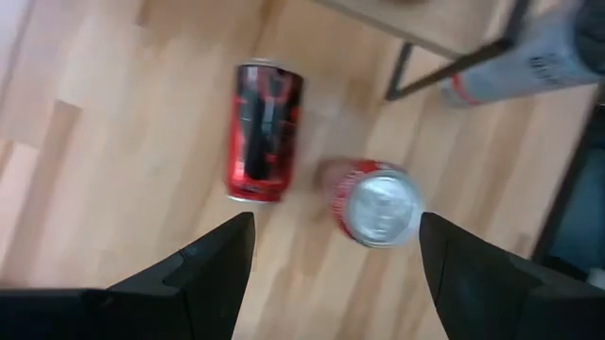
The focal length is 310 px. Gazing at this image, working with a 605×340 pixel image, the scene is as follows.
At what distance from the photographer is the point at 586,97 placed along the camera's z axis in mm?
337

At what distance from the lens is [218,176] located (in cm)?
31.1

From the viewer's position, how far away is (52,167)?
0.971 feet

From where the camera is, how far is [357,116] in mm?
319

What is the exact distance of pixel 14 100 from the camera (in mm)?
290

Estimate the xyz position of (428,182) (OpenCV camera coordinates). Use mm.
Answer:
(133, 11, 328)

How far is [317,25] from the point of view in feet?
1.01

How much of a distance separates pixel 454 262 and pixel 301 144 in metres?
0.25

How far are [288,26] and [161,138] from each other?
169mm

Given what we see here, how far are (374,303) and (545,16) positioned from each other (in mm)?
293

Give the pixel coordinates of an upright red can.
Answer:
[378, 202]

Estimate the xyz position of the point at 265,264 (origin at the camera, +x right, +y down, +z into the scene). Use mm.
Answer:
(-42, 97, 321)

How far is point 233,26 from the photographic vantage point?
302 mm

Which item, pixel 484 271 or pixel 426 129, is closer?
pixel 484 271

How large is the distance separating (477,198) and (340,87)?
0.19m

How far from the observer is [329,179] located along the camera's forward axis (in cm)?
32.2

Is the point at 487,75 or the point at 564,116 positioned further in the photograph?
the point at 564,116

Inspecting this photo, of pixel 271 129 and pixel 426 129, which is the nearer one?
pixel 271 129
